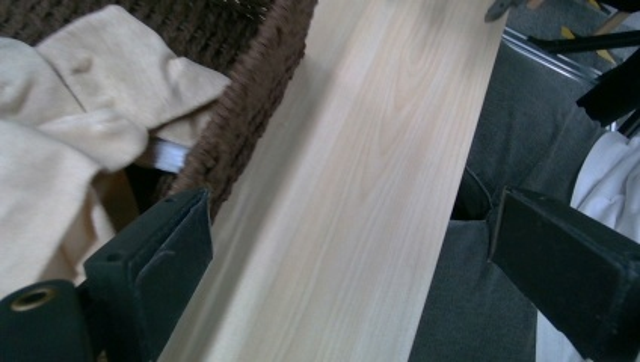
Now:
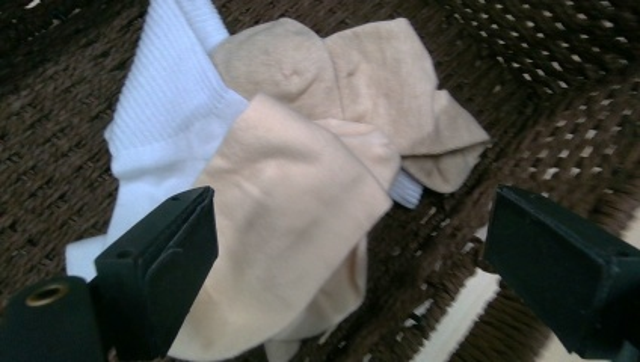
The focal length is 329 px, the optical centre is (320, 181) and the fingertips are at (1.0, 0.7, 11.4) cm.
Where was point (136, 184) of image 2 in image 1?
out of view
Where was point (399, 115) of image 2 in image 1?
[137, 92]
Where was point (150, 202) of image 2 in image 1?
out of view
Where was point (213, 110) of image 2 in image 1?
out of view
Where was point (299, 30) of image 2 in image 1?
[4, 44]
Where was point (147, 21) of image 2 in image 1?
out of view
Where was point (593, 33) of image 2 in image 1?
out of view
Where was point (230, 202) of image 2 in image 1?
out of view
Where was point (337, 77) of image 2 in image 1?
[61, 77]
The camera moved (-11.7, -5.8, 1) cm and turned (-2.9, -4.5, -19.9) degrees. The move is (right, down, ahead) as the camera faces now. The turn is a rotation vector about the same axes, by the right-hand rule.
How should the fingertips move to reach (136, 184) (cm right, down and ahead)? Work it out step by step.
Match in image 1: out of view, so can't triangulate
Estimated depth ≈ 17.6 cm
Right of the camera = (x − centre x) × depth ÷ focal length = (136 − 320) × 17.6 ÷ 329 = -9.8 cm
Down from the camera = (y − centre y) × depth ÷ focal length = (184 − 181) × 17.6 ÷ 329 = 0.2 cm
Offset = (right, down, depth) − fingertips = (-9.8, 0.2, 17.6) − (1.0, 0.7, 11.4) = (-10.8, -0.5, 6.2) cm
Is that point where the fingertips would close? no
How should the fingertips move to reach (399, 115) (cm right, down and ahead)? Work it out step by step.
Match in image 1: (137, 92)
Lens distortion: small
With the camera's turn undone = (137, 92) rotated by (2.9, 4.5, 19.9) degrees = (209, 26)
Shift in x = 209 − 399 = -190 px
Pixels from centre = 209 − 320 = -111 px
Depth = (focal length × move right − pixels from centre × move ahead) ÷ shift = (329 × (-11.7) − (-111) × 1) ÷ (-190) = (-3849.3 − (-111)) ÷ (-190) = -3738.3 ÷ (-190) = 19.7 cm
Right of the camera = (x − centre x) × depth ÷ focal length = (399 − 320) × 19.7 ÷ 329 = 4.7 cm
Down from the camera = (y − centre y) × depth ÷ focal length = (115 − 181) × 19.7 ÷ 329 = -4.0 cm
Offset = (right, down, depth) − fingertips = (4.7, -4.0, 19.7) − (1.0, 0.7, 11.4) = (3.7, -4.7, 8.3) cm
Is that point where the fingertips would close? no
